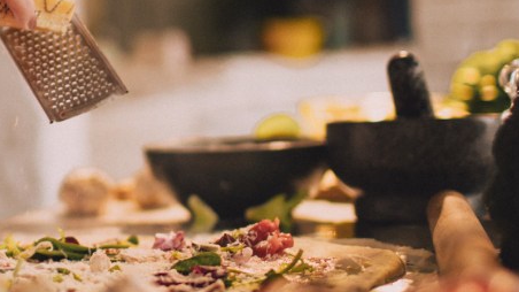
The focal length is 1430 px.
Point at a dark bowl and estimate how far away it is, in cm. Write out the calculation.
Position in the image: (237, 170)
Edge pixels: (152, 171), (327, 164)
Apparent size = √((327 − 152)² + (171 − 164)²) = 175 px
Real size ≈ 12.5 cm
Depth = focal length × real size / apparent size = 1430 × 12.5 / 175 = 102.1 cm
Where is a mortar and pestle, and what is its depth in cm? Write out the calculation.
Position in the image: (410, 152)
Edge pixels: (335, 173), (495, 128)
Apparent size = √((495 − 335)² + (173 − 128)²) = 166 px
Real size ≈ 11.4 cm
Depth = focal length × real size / apparent size = 1430 × 11.4 / 166 = 98.2 cm
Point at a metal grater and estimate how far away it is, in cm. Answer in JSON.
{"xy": [62, 68], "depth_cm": 100.2}
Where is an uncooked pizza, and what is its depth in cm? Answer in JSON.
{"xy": [95, 267], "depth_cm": 81.0}
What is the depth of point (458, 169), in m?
0.967
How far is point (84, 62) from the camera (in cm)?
100.5
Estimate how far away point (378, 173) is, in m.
0.987
